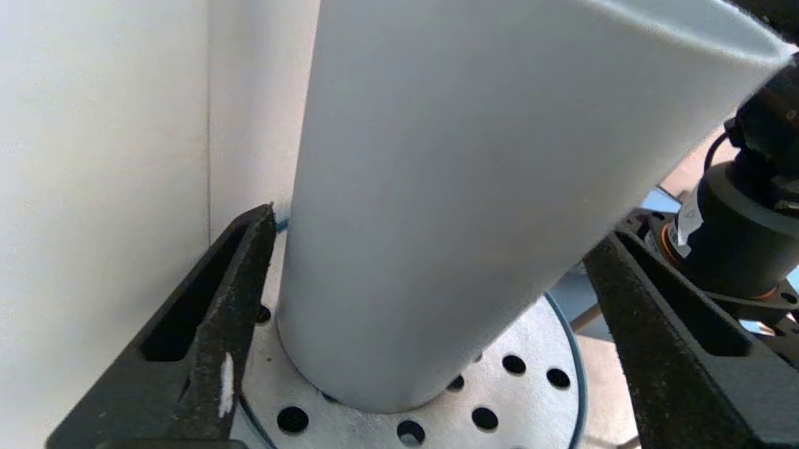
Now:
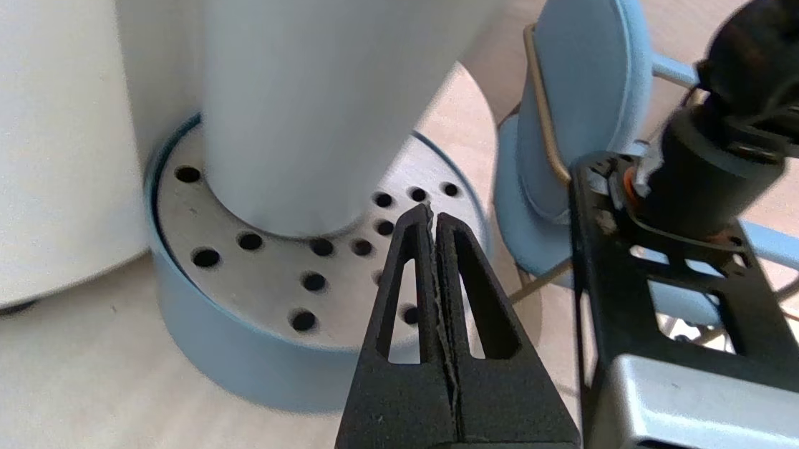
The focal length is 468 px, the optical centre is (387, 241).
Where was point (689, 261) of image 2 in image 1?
[741, 321]
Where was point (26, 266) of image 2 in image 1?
hidden
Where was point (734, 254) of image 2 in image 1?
[787, 312]
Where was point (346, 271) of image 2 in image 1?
[441, 411]
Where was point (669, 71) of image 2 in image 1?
hidden
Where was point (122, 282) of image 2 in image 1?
hidden
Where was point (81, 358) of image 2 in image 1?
out of view
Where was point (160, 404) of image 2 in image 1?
out of view
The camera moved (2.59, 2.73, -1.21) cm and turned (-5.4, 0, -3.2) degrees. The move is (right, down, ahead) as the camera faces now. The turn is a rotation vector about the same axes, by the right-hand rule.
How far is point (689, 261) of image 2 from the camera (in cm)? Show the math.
In image 1: (741, 321)
Lens distortion: small
Corrected for the turn = (741, 321) rotated by (5.4, 0, 3.2) degrees = (733, 295)
Shift in x = 733 - 689 = 44 px
Pixels from centre = 733 - 387 = 346 px
Depth = (focal length × move right - pixels from centre × move ahead) / shift = (468 × 2.59 - 346 × (-1.21)) / 44 = (1212.12 - (-418.66)) / 44 = 1630.78 / 44 = 37.1 cm
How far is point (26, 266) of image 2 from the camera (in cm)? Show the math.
In image 1: hidden, so can't triangulate
Depth by eye ≈ 14.2 cm
